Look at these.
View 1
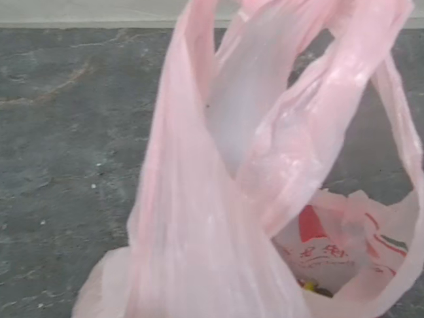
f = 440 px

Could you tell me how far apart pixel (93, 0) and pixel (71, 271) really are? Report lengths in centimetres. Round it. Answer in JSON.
{"result_cm": 34}
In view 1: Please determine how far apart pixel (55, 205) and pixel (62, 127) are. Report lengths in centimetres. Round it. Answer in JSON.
{"result_cm": 9}
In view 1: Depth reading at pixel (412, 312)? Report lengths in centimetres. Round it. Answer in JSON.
{"result_cm": 36}
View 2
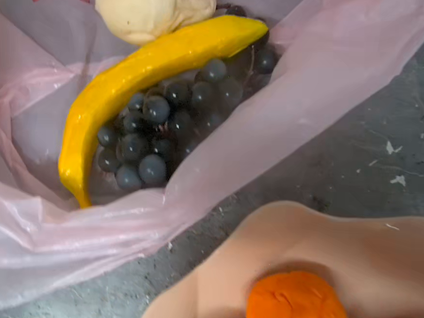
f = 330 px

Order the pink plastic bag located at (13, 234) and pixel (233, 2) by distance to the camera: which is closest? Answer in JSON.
{"result": "pink plastic bag located at (13, 234)"}
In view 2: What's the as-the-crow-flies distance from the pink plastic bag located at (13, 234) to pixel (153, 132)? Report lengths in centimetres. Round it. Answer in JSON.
{"result_cm": 11}
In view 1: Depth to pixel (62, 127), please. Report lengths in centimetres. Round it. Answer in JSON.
{"result_cm": 53}
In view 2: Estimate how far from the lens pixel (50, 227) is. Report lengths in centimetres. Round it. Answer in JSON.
{"result_cm": 19}
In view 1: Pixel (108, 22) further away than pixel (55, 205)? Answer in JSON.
{"result": true}
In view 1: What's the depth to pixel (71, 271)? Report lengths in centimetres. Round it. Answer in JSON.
{"result_cm": 44}
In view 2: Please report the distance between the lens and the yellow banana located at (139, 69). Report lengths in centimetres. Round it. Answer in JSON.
{"result_cm": 24}
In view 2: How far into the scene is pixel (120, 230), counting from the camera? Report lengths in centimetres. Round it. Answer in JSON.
{"result_cm": 19}
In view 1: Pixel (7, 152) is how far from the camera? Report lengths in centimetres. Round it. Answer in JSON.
{"result_cm": 52}
